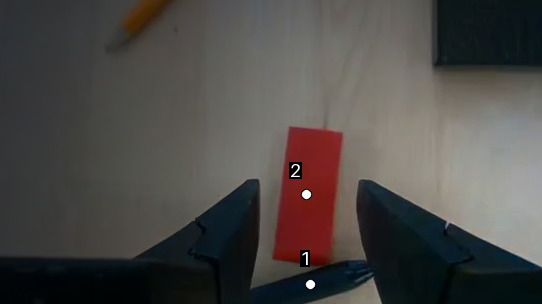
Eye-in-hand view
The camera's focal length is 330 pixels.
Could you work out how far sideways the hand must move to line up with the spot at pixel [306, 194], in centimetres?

Right 0.3 cm

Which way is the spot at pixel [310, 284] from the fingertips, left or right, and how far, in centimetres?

Right 0.4 cm

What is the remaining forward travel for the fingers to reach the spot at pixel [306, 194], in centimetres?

Around 1.2 cm

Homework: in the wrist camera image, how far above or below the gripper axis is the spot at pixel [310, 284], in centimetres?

Down 3.6 cm

